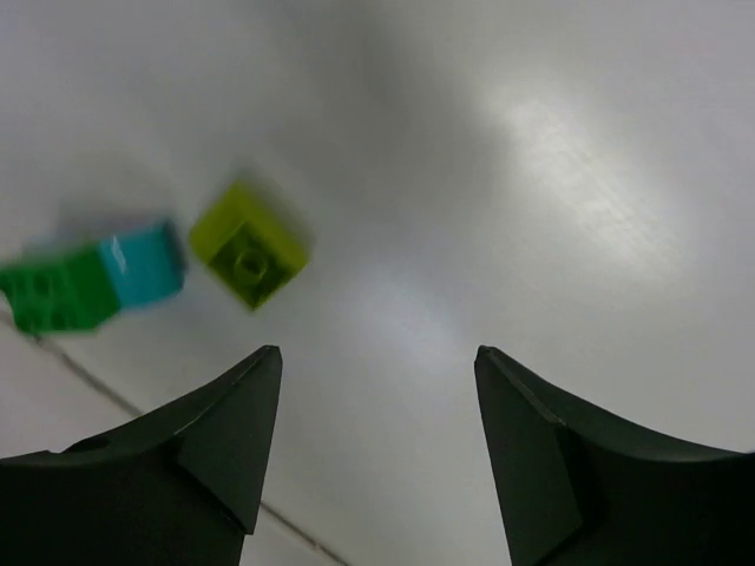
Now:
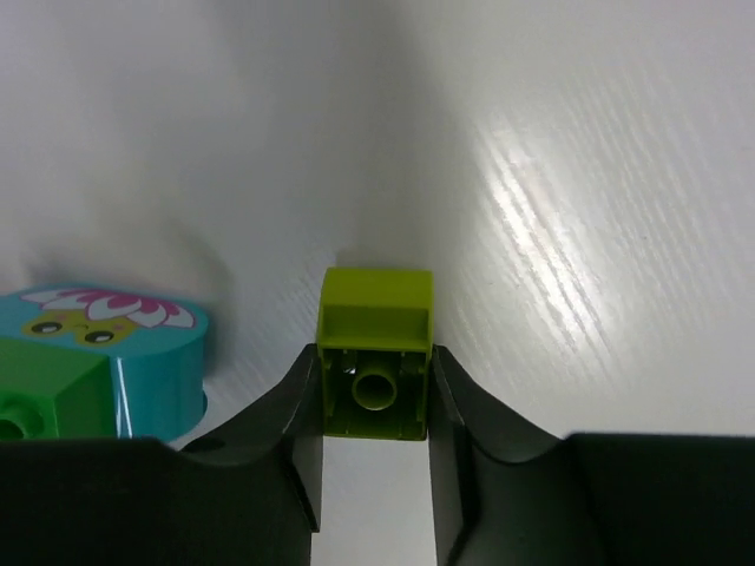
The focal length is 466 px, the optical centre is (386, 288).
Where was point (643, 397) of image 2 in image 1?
[465, 204]
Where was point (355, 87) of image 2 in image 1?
[191, 56]
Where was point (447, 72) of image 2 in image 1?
[237, 24]
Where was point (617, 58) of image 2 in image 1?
out of view
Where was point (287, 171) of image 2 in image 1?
[174, 125]
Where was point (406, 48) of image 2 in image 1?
[208, 19]
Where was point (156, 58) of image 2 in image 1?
[78, 81]
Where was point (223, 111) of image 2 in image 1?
[125, 100]
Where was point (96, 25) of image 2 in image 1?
[41, 74]
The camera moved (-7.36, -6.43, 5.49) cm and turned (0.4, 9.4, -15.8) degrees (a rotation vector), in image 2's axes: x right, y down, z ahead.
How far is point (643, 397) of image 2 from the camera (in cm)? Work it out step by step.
Match in image 1: (465, 204)
Lens distortion: small
With the camera's turn undone = (465, 204) rotated by (-0.4, -9.4, 15.8) degrees = (408, 223)
Parallax in x = 408 - 643 = -235 px
Pixels from centre = 408 - 386 = 22 px
Depth = (focal length * move right - pixels from centre * move ahead) / parallax = (466 * (-7.36) - 22 * 5.49) / (-235) = (-3429.76 - 120.78) / (-235) = -3550.54 / (-235) = 15.1 cm
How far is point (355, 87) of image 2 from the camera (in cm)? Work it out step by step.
Match in image 1: (191, 56)
Lens distortion: small
With the camera's turn undone = (191, 56) rotated by (-0.4, -9.4, 15.8) degrees = (174, -15)
Parallax in x = 174 - 355 = -181 px
Pixels from centre = 174 - 386 = -212 px
Depth = (focal length * move right - pixels from centre * move ahead) / parallax = (466 * (-7.36) - (-212) * 5.49) / (-181) = (-3429.76 - (-1163.88)) / (-181) = -2265.88 / (-181) = 12.5 cm
